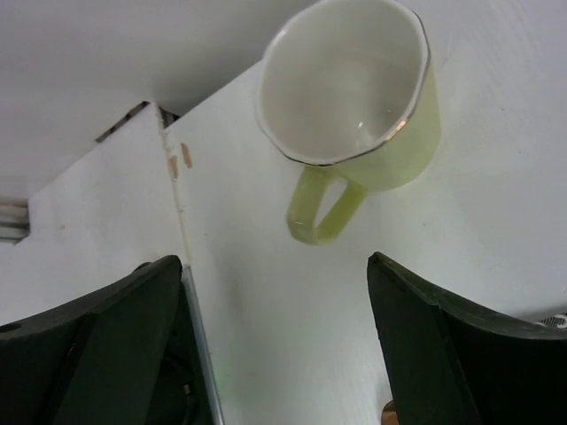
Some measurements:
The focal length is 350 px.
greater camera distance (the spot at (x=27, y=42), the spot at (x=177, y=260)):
the spot at (x=27, y=42)
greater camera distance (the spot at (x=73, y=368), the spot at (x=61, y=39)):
the spot at (x=61, y=39)
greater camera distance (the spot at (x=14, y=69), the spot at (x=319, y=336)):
the spot at (x=14, y=69)
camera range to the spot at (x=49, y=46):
28.8 centimeters
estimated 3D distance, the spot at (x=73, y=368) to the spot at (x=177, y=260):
7.4 centimeters
